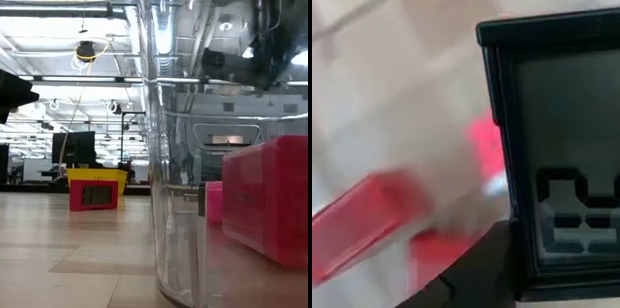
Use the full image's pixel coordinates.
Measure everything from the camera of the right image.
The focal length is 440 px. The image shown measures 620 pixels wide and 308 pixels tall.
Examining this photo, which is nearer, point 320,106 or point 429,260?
point 429,260

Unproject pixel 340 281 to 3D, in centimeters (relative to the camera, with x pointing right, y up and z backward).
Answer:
(-7.0, -7.4, -26.4)

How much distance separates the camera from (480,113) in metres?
0.238

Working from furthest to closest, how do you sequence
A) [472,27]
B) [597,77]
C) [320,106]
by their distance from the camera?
1. [320,106]
2. [472,27]
3. [597,77]

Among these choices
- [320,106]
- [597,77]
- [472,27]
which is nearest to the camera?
[597,77]

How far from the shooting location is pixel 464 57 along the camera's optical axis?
24.0cm

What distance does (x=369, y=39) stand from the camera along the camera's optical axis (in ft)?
0.834

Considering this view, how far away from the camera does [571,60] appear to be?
0.289ft

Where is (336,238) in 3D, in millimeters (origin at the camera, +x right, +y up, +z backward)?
(-57, -39, -209)

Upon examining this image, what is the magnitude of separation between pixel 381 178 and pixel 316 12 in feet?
0.347

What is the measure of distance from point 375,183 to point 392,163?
38 millimetres

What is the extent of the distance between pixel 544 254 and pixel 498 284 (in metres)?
0.030

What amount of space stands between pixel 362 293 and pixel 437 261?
7.1 centimetres

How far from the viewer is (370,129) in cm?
25.6

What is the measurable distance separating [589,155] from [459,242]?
14.8cm

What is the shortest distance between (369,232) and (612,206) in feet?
0.450

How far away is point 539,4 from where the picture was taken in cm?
22.8

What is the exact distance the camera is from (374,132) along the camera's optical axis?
0.256 meters

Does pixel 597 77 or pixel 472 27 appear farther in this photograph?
pixel 472 27

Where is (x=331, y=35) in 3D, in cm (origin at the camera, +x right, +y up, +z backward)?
(-7.2, 6.5, -26.0)

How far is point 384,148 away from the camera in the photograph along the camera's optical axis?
0.254 meters

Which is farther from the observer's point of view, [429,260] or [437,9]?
[437,9]

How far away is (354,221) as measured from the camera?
20.7 centimetres
